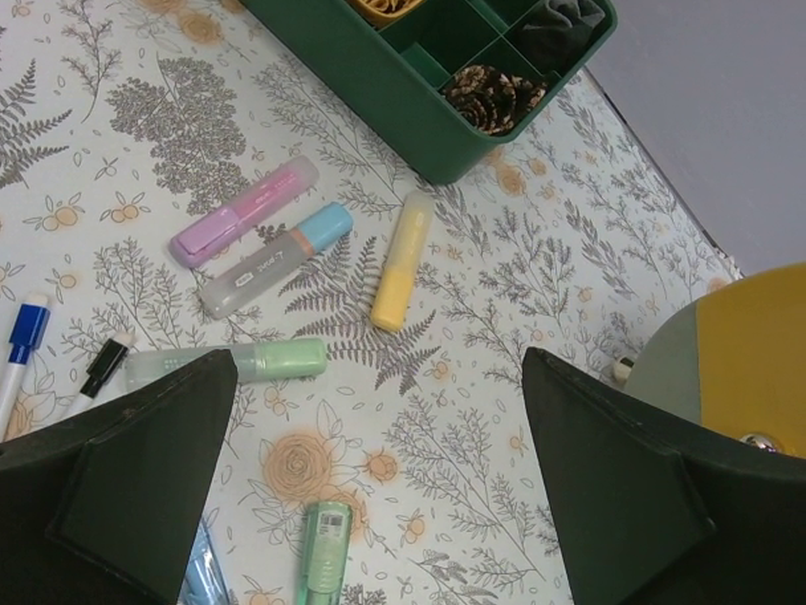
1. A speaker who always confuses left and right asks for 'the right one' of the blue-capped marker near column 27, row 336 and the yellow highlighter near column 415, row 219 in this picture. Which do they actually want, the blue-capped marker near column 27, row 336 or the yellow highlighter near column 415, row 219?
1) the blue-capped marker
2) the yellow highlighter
1)
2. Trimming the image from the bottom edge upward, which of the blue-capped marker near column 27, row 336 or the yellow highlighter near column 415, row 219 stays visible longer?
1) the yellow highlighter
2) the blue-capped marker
1)
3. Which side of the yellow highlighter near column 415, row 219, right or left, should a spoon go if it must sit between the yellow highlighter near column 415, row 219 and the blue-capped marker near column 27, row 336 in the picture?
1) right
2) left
2)
